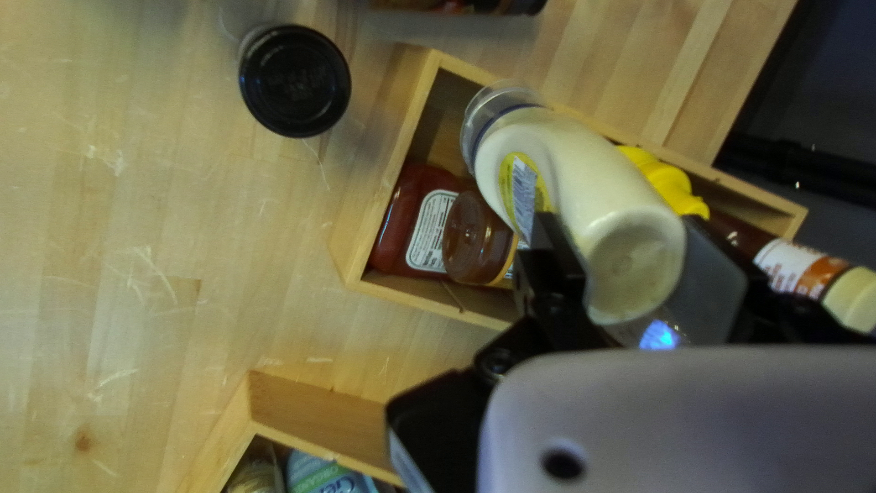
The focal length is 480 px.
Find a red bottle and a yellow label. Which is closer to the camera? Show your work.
Red bottle: at (406, 252), depth ≈ 29.8 cm
Yellow label: at (521, 182), depth ≈ 19.7 cm
Comparison: 19.7 < 29.8
Closer to the camera: yellow label
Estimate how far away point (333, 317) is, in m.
0.368
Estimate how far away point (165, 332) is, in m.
0.323
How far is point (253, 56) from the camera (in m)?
0.184
